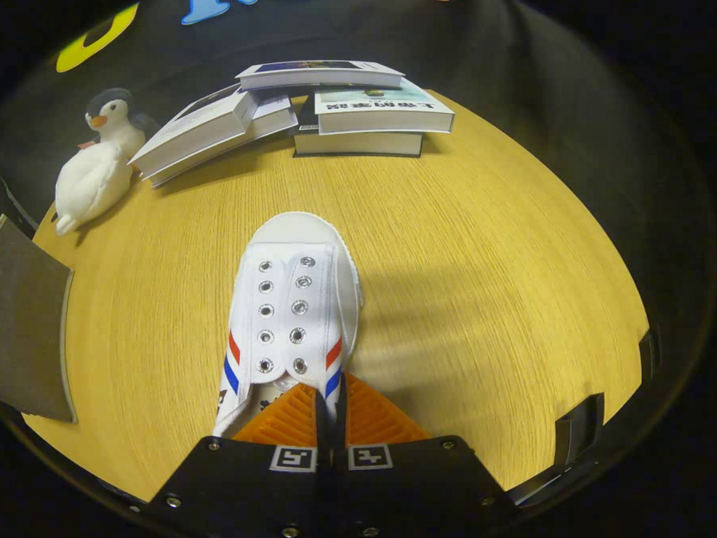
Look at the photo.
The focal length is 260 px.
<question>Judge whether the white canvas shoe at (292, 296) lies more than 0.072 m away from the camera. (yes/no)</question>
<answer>yes</answer>
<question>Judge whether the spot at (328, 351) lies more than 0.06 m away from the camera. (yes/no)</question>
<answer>yes</answer>
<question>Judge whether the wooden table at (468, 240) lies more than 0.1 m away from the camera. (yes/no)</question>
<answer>yes</answer>
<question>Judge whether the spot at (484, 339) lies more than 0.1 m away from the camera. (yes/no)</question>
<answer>yes</answer>
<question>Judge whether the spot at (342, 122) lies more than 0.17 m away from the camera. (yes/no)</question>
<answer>yes</answer>
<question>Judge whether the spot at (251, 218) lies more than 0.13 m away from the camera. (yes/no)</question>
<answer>yes</answer>
